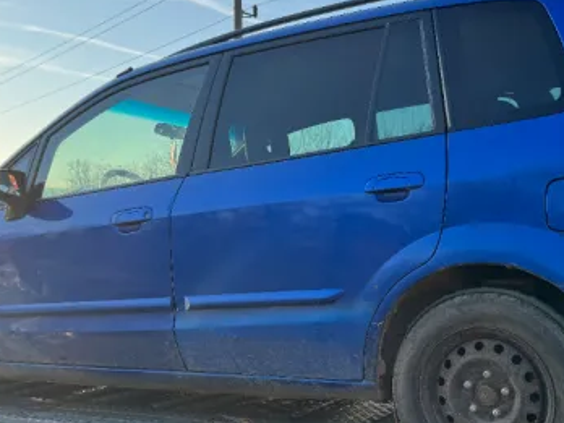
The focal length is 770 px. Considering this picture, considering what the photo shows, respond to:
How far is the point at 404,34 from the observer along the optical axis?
286 cm

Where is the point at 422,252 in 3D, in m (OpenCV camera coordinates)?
(0.47, 0.13, 2.53)

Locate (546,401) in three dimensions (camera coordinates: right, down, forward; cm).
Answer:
(82, 59, 231)

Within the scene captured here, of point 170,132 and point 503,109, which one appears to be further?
point 170,132

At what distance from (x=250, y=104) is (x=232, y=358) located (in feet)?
3.46

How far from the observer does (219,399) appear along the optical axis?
12.3 feet

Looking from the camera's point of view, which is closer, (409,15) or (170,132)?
(409,15)

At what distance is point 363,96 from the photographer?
2.90m

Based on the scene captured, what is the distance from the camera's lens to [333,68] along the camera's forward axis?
9.92ft

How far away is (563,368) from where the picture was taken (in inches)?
89.2

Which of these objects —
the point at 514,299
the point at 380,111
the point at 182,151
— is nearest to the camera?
the point at 514,299

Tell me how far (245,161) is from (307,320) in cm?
73

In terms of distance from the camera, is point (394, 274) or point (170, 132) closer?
point (394, 274)

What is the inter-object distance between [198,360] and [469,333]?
3.85 feet

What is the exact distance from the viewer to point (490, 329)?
2.41 m

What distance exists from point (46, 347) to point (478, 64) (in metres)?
2.36

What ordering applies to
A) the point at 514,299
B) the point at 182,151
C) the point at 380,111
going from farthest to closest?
the point at 182,151
the point at 380,111
the point at 514,299

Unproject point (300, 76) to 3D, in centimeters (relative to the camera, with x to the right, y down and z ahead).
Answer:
(8, -54, 313)

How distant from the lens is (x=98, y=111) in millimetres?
3797

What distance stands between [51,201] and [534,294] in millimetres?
2339

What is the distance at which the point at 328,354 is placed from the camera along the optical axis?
2774 mm

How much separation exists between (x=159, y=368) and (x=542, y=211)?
175 cm

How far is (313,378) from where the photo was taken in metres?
2.84
